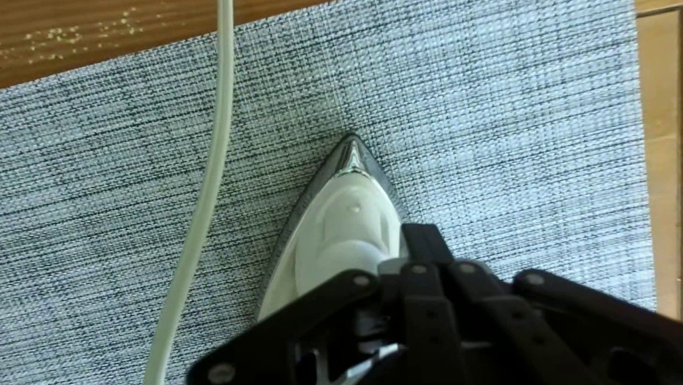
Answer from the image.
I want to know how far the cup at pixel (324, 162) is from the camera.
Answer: I'd need a view that shows the cup, and this one doesn't.
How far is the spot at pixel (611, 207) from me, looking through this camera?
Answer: 244 mm
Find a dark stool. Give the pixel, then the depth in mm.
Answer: There isn't a dark stool in this view.
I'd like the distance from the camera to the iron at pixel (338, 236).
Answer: 185 mm
